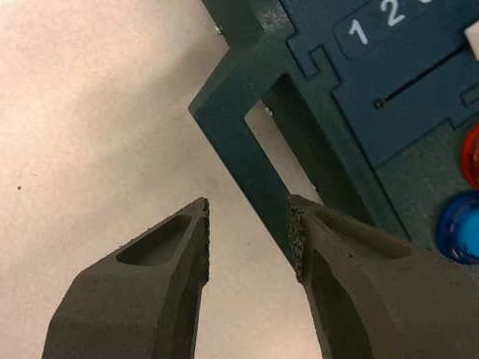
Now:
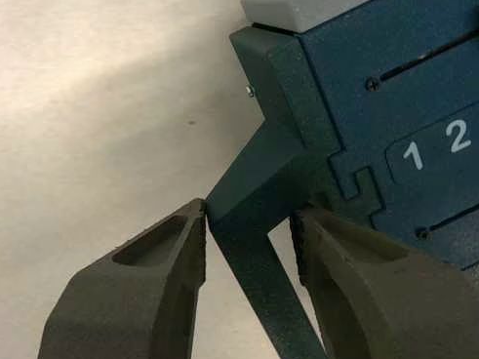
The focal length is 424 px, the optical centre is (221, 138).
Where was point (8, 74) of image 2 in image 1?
out of view
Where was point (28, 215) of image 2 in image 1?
out of view
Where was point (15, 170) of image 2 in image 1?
out of view
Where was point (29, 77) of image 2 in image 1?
out of view
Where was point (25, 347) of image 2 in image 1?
out of view
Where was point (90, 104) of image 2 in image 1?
out of view
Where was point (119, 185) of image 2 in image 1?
out of view
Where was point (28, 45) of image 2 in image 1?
out of view
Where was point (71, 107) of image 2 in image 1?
out of view
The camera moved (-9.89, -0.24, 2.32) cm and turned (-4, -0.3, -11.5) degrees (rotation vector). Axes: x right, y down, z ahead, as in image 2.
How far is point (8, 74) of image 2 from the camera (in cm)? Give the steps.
Match in image 1: out of view, so can't triangulate
Depth ≈ 18.9 cm
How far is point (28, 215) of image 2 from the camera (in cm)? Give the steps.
Match in image 1: out of view, so can't triangulate
Depth ≈ 21.0 cm
